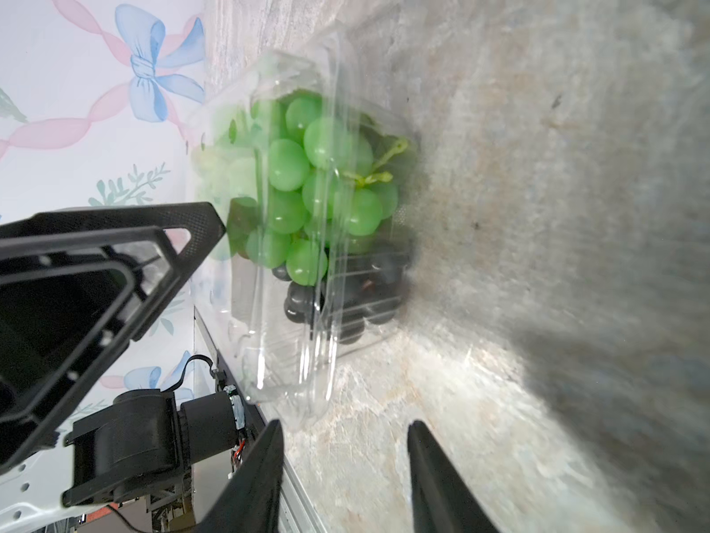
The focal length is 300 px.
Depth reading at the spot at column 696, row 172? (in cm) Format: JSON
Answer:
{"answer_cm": 7.1}
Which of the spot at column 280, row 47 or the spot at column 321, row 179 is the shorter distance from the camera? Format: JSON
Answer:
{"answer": "spot at column 321, row 179"}
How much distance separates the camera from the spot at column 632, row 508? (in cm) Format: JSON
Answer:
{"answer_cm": 8.3}
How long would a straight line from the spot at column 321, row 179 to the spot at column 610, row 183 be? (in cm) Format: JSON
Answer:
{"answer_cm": 9.1}
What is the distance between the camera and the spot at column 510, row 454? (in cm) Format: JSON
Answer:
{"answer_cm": 10.9}
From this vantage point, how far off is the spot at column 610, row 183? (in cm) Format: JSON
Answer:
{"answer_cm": 8.3}
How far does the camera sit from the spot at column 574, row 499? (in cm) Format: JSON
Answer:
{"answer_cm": 9.4}
